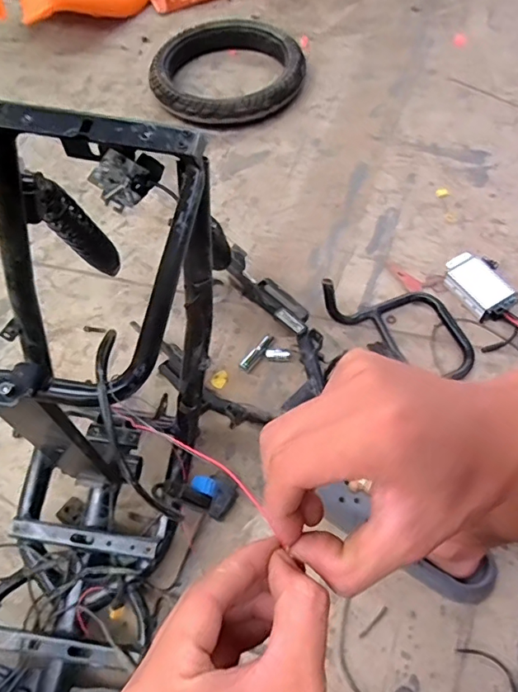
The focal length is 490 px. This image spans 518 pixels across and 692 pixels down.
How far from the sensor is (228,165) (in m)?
1.08

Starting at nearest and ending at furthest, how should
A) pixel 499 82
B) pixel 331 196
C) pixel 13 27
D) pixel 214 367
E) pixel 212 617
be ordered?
pixel 212 617 → pixel 214 367 → pixel 331 196 → pixel 499 82 → pixel 13 27

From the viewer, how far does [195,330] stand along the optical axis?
57.3 cm

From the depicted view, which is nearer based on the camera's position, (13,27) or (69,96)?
(69,96)

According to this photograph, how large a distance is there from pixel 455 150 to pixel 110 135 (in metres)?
0.86

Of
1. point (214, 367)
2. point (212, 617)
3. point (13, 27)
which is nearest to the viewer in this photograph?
point (212, 617)

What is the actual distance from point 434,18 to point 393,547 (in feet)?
4.88

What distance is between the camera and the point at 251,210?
3.297ft

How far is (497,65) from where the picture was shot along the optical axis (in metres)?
1.18

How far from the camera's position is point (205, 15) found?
134.4 cm

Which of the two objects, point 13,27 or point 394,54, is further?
point 13,27

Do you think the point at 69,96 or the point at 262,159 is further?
the point at 69,96

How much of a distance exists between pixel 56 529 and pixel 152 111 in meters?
0.97

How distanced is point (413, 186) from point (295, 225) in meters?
0.26

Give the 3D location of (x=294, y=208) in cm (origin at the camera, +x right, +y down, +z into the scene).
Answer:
(7.1, -27.7, 98.8)

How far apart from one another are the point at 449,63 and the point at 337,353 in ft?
2.82

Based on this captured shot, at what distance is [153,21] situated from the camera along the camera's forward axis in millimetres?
1342

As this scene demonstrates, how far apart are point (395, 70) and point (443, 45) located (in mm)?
158

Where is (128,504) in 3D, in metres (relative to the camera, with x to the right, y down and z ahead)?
(-0.194, 0.235, 0.726)

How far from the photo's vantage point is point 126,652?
56.9 cm

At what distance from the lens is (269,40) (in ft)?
3.89

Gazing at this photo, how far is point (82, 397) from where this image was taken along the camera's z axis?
36.0cm

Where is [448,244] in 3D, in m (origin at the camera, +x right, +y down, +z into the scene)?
(0.357, -0.192, 0.925)
